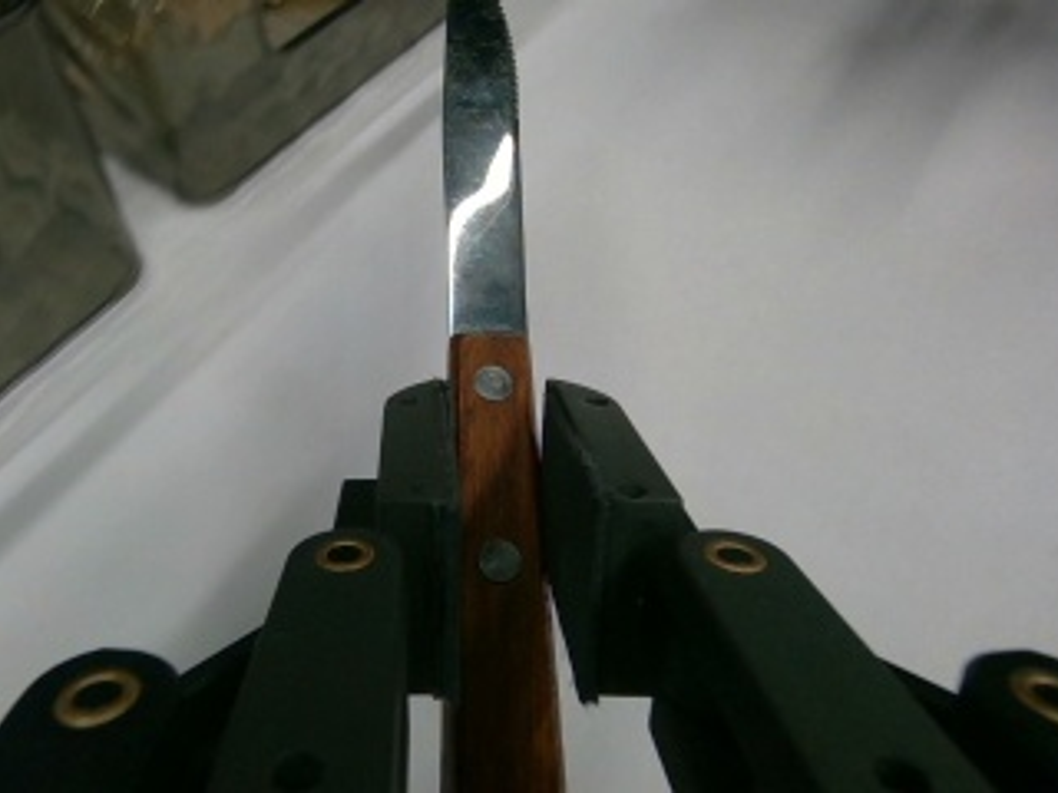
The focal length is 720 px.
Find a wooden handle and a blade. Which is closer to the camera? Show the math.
Wooden handle: pixel (504, 758), depth ≈ 7.5 cm
Blade: pixel (477, 133), depth ≈ 13.1 cm
Comparison: 7.5 < 13.1
Closer: wooden handle
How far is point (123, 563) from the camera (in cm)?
15.6
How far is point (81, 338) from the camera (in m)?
0.186
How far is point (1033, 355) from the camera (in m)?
0.198
